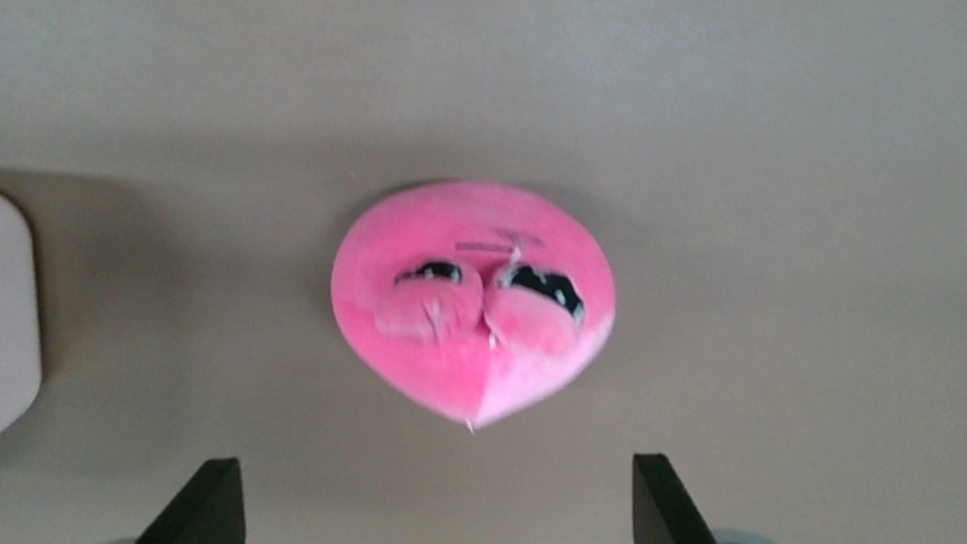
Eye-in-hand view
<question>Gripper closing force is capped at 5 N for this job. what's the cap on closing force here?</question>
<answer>The closing force is capped at 5 N.</answer>
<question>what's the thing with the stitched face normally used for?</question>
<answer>playing or cuddling</answer>
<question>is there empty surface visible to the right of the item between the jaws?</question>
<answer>yes, it's clear</answer>
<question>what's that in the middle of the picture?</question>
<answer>a pink plush toy</answer>
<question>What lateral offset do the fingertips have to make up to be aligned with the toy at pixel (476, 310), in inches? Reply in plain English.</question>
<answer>The lateral shift required before the jaws line up with the toy at pixel (476, 310) is 0.4 in to the right.</answer>
